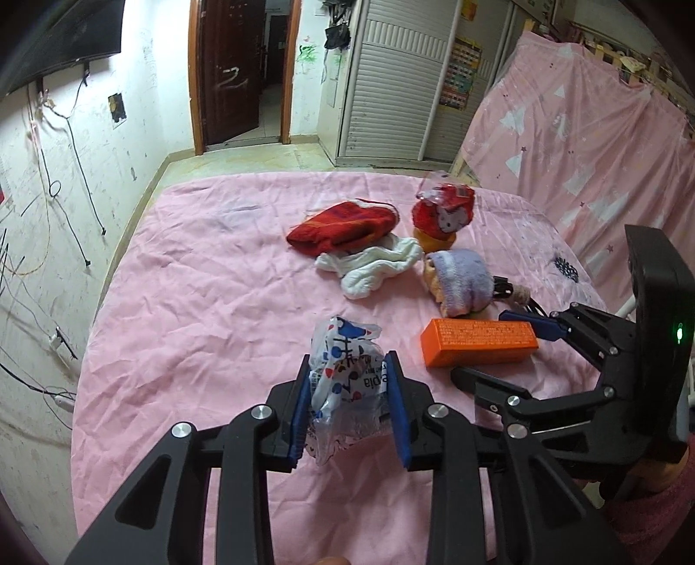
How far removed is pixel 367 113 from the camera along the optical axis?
5.301 feet

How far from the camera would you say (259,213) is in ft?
0.77

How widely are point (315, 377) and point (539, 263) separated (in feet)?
1.00

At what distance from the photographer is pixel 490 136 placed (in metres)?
1.24

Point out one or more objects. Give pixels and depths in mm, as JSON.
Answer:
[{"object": "crumpled white spotted plastic wrapper", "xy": [348, 383], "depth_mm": 96}, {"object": "tabletop", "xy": [196, 304], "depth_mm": 166}]

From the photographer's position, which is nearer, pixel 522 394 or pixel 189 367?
pixel 522 394

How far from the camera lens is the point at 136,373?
0.407 feet

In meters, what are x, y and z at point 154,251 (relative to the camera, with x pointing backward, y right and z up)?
(-0.189, -0.173, 0.040)

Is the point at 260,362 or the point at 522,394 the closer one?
the point at 522,394

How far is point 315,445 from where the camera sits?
0.10m

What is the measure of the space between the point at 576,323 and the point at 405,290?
0.14 m

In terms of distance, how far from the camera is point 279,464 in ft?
0.21

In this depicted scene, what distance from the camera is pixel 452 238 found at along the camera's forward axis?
8.83 inches

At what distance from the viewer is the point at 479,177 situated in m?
1.43

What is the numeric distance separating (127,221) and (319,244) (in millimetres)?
1666

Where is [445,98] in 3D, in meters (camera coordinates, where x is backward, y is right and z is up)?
(-1.637, 0.796, 1.623)

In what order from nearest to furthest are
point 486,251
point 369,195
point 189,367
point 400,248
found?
point 189,367
point 400,248
point 486,251
point 369,195

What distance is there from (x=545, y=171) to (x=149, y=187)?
2557 mm
